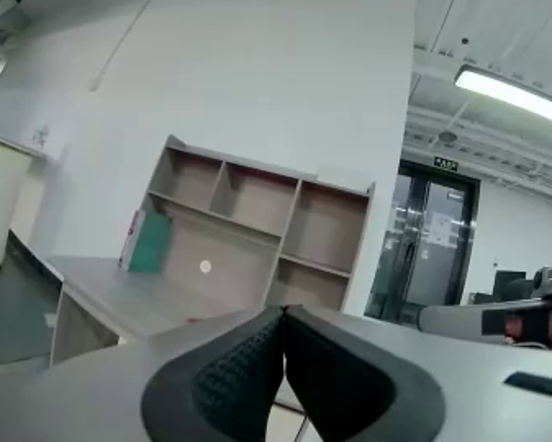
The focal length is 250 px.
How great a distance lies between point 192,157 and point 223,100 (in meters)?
0.337

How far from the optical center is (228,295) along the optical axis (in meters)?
0.988

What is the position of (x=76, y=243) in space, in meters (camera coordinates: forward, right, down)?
(1.190, -1.126, 0.155)

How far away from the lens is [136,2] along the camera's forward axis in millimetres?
1460

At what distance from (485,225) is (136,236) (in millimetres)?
4328

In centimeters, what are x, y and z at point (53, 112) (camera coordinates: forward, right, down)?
(142.9, -176.4, -79.6)

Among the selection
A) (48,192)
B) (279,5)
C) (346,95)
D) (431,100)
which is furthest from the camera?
(431,100)

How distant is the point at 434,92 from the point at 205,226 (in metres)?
2.607

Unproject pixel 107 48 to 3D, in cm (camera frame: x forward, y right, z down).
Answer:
(141.1, -132.9, -129.8)

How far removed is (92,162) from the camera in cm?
124.2

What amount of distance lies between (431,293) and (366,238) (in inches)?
124.91

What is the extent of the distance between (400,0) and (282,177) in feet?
4.347

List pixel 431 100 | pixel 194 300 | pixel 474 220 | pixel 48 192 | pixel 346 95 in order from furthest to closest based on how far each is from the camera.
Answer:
pixel 474 220
pixel 431 100
pixel 48 192
pixel 346 95
pixel 194 300

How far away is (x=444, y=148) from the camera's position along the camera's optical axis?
2.881 meters

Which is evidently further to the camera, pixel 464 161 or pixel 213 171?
pixel 464 161

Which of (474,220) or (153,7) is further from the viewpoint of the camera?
(474,220)

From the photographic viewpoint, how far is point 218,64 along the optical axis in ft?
3.792

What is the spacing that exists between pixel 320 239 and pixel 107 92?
1.623 meters

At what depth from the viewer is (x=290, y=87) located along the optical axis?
1053mm

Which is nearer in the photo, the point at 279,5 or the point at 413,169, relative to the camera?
the point at 279,5

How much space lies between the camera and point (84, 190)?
4.028 ft

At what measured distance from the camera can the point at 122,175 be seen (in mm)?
1180

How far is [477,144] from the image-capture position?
8.767 feet
